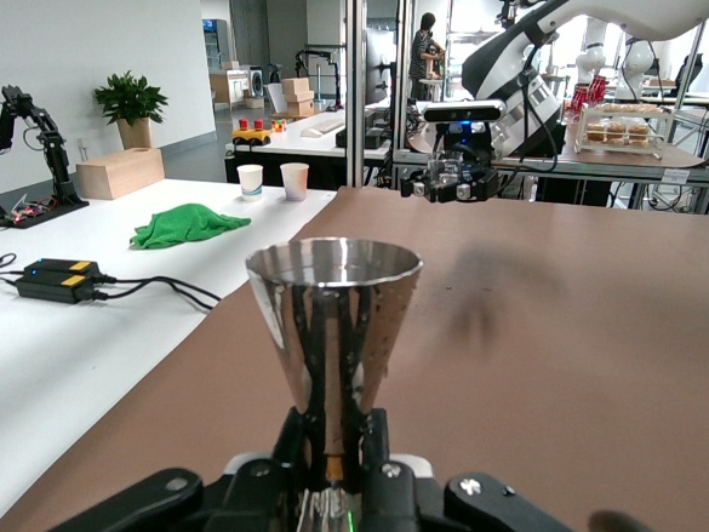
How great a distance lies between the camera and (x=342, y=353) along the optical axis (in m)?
0.118

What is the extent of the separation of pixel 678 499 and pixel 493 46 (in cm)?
65.4

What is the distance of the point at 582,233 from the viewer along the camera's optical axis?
1.019 meters

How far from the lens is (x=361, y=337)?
11.6 cm

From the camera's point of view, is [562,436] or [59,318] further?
[59,318]

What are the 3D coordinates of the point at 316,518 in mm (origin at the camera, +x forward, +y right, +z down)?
(135, -11, 73)

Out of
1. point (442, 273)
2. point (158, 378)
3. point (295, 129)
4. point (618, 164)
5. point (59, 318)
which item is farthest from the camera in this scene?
point (295, 129)

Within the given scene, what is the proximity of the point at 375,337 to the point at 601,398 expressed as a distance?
507 mm

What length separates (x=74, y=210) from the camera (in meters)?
1.175

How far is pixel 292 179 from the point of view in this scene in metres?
1.253

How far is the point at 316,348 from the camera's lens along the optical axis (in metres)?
0.117

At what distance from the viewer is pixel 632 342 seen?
2.054ft

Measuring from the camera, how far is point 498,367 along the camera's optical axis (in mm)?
575

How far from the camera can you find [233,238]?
100.3cm

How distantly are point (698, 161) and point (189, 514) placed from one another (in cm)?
215.1

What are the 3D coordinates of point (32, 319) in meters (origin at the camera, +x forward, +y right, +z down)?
(0.698, -0.476, 0.079)

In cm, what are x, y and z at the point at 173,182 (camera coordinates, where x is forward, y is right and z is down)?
(142.7, -54.3, -25.1)

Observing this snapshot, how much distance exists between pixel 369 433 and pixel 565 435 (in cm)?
41.1

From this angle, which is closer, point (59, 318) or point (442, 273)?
point (59, 318)

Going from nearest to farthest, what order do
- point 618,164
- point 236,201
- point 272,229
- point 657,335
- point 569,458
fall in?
point 569,458, point 657,335, point 272,229, point 236,201, point 618,164

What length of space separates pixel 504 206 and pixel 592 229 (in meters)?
0.229

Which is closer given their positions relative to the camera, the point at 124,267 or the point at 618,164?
the point at 124,267

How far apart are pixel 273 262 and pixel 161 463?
15.02 inches
